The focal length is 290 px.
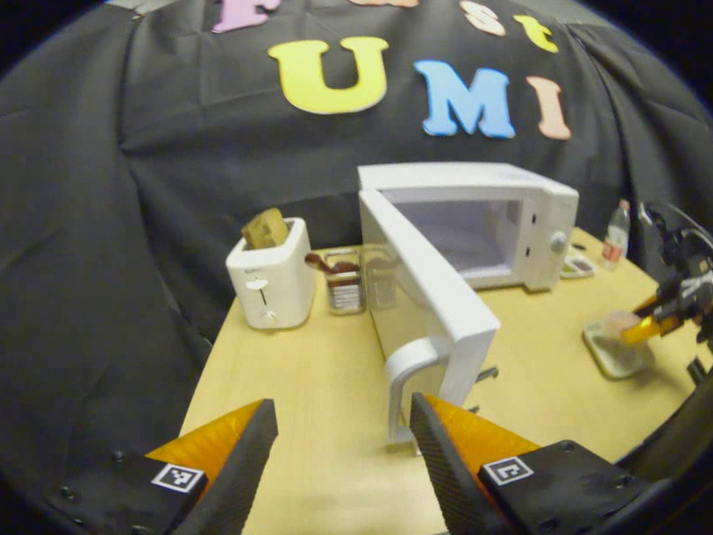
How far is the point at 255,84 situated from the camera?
1.944 ft

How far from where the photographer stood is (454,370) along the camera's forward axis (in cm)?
17.7

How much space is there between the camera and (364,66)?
633mm

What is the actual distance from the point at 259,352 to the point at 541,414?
0.51 metres

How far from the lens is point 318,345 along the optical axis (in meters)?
0.51

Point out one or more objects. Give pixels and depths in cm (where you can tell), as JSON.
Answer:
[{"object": "door handle", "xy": [395, 372], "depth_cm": 19.6}, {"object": "white toaster", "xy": [268, 280], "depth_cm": 48.2}, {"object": "microwave", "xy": [527, 222], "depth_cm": 50.3}, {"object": "plate", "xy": [610, 356]}]

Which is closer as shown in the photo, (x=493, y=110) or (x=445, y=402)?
(x=445, y=402)

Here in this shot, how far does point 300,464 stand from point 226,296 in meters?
0.75

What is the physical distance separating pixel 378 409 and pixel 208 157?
790 mm

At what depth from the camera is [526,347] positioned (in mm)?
448

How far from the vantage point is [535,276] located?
0.56 metres

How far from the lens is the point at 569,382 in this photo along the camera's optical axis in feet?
1.15

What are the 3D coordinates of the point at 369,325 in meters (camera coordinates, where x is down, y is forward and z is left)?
(0.130, 0.558, -0.027)

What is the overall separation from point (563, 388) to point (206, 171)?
99.3 centimetres

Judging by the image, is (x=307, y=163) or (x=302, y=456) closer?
(x=302, y=456)

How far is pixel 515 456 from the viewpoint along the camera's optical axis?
2.65 inches

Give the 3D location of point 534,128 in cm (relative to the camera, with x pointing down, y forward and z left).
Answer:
(-59.2, 78.7, -66.6)

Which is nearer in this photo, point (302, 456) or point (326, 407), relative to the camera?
point (302, 456)
